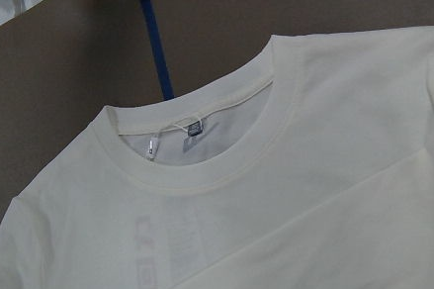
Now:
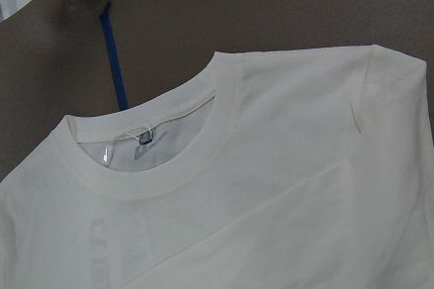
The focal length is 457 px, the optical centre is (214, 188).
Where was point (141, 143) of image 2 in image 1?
[190, 134]
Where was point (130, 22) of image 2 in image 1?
[174, 5]
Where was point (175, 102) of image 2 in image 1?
[227, 90]
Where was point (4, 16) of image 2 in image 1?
[26, 5]
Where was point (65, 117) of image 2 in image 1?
[105, 107]
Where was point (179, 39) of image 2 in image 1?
[230, 22]
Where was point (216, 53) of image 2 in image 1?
[272, 37]
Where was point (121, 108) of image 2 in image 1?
[166, 97]
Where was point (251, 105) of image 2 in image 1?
[314, 92]
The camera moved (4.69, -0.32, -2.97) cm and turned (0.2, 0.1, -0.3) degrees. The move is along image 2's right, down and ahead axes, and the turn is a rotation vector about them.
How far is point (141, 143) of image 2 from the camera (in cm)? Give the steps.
Match in image 1: (190, 134)
Lens distortion: small
With the camera's turn undone = (190, 134) rotated by (-0.2, -0.1, 0.3) degrees = (189, 135)
Disparity in x = 189 - 141 = 48 px
Pixels from centre = 189 - 214 = -25 px
Depth = (focal length * move right - pixels from centre * move ahead) / disparity = (457 * 4.69 - (-25) * (-2.97)) / 48 = (2143.33 - 74.25) / 48 = 2069.08 / 48 = 43.1 cm
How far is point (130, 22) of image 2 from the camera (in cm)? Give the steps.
Match in image 1: (174, 5)
Lens distortion: small
With the camera's turn undone = (174, 5) rotated by (-0.2, -0.1, 0.3) degrees = (174, 7)
Disparity in x = 174 - 130 = 44 px
Pixels from centre = 174 - 214 = -40 px
Depth = (focal length * move right - pixels from centre * move ahead) / disparity = (457 * 4.69 - (-40) * (-2.97)) / 44 = (2143.33 - 118.8) / 44 = 2024.53 / 44 = 46.0 cm
